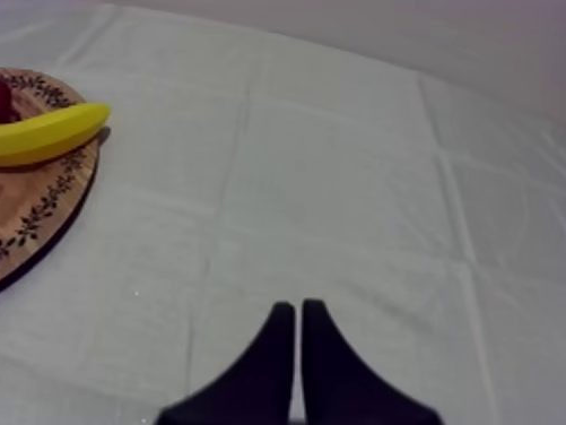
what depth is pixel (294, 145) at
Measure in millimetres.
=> 413 millimeters
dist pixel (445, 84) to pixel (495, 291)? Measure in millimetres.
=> 346 millimeters
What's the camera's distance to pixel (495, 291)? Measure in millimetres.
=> 339 millimeters
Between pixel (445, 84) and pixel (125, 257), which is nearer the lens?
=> Pixel (125, 257)
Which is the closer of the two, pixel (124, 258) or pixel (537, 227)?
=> Pixel (124, 258)
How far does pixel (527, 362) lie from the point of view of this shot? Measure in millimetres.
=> 295 millimeters
